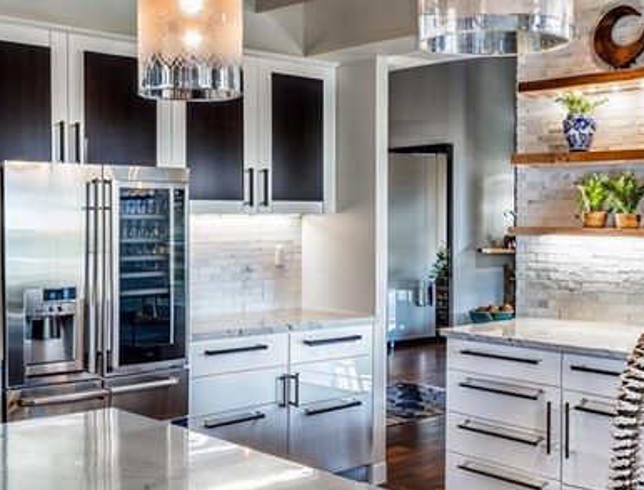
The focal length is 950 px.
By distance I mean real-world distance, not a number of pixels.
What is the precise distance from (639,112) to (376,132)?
1.46 meters

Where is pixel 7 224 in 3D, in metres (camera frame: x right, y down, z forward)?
(-1.26, -0.08, 3.74)

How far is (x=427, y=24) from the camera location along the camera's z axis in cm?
164

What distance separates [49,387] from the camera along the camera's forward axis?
3867 mm

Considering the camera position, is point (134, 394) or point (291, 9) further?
point (291, 9)

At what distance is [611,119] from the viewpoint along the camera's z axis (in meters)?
4.74

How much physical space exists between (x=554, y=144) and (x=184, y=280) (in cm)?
206

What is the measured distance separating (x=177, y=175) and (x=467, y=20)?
9.47 ft

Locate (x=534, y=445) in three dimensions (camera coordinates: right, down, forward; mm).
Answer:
(926, 879, 4155)

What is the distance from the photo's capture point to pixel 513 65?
10.5 m

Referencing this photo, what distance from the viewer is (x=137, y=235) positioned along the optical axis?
420 cm

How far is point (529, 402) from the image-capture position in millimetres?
4164

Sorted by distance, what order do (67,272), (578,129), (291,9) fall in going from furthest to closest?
(291,9) → (578,129) → (67,272)

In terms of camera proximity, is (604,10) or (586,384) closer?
(586,384)

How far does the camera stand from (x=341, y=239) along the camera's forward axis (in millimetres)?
5581

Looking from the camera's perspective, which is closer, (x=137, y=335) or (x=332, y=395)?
(x=137, y=335)

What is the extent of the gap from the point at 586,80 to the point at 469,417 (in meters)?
1.71

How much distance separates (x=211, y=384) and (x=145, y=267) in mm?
696

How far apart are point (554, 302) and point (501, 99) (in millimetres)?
6022

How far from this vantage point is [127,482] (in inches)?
81.4

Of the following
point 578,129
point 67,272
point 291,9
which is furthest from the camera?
point 291,9

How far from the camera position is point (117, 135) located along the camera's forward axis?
178 inches

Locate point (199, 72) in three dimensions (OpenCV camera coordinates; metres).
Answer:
(-0.28, -0.40, 2.19)
